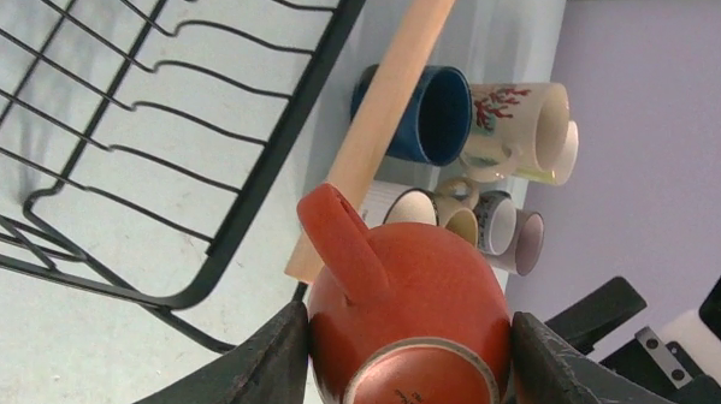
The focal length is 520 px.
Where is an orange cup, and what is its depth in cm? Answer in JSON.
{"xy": [408, 313], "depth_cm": 11.9}
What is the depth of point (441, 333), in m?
0.117
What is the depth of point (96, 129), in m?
0.311
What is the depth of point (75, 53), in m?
0.292
